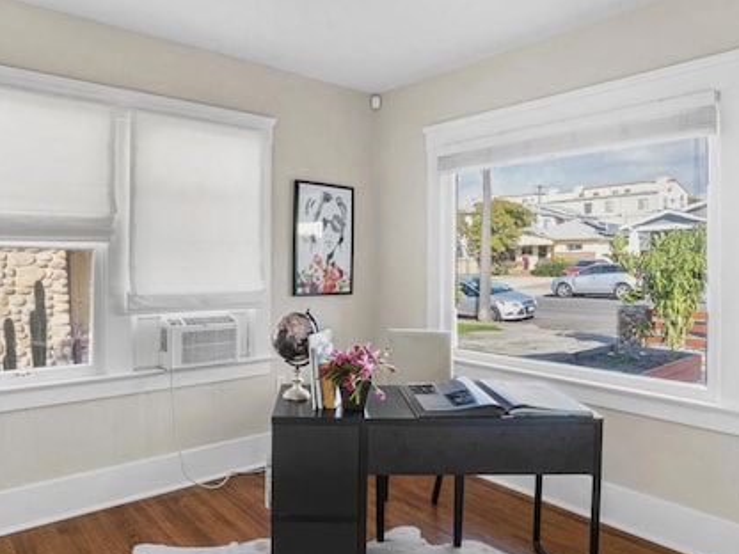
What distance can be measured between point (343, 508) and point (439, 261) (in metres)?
2.16

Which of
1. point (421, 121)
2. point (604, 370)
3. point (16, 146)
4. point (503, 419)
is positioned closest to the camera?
point (503, 419)

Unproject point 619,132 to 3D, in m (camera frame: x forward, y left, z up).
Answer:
(3.01, -1.28, 0.76)

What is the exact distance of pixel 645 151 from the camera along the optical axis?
3079 mm

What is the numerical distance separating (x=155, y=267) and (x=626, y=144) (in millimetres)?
2628

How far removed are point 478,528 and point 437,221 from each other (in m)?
1.95

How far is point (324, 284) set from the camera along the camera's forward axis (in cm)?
402

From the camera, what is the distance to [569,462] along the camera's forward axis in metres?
2.24

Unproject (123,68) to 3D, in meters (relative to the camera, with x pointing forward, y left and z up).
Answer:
(3.01, 1.38, 1.17)

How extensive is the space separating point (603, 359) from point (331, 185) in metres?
2.08

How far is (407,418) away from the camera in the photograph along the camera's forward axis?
7.11 feet

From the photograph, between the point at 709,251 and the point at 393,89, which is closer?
the point at 709,251

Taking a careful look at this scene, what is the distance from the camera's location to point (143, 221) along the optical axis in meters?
3.07

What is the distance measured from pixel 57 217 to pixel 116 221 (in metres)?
0.30

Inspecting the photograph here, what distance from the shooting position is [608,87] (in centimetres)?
304

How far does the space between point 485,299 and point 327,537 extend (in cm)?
212

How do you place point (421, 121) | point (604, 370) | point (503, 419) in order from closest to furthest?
point (503, 419) → point (604, 370) → point (421, 121)

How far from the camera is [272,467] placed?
2.09 metres

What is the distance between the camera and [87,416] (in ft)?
9.62

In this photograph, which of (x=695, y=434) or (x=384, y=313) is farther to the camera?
(x=384, y=313)

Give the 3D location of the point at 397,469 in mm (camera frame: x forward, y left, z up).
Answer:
(2172, -98, -731)

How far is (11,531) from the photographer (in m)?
2.65

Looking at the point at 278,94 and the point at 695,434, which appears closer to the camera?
the point at 695,434
